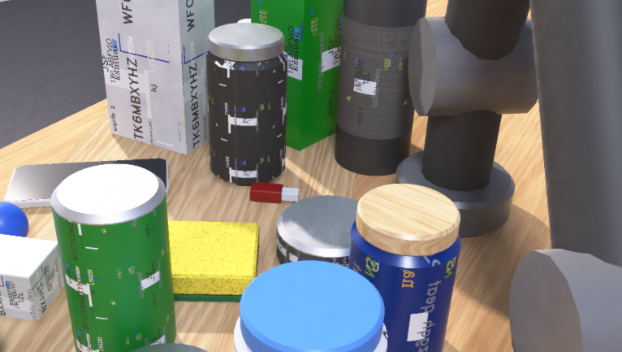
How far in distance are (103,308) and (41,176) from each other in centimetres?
27.0

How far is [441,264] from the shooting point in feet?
1.394

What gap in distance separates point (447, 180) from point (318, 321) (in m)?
0.301

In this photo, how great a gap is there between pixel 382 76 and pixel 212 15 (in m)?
0.182

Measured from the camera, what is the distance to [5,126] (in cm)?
217.4

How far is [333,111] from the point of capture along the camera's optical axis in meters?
0.758

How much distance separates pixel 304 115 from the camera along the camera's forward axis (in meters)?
0.720

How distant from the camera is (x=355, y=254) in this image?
442 millimetres

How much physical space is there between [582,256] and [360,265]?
0.460ft

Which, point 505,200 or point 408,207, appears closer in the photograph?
point 408,207

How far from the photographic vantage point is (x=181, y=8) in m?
0.649

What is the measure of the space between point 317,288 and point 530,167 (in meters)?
0.436

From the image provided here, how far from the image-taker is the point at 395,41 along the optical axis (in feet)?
2.067

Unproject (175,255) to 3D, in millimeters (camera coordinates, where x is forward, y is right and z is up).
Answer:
(533, -101, -59)

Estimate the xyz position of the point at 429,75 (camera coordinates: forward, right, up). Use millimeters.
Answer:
(558, 94, 79)

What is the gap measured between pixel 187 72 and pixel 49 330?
0.286m

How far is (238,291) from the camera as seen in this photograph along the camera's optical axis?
1.707 ft

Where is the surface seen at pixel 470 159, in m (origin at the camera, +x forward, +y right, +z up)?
(0.594, 0.133, 0.014)

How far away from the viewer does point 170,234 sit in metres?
0.556
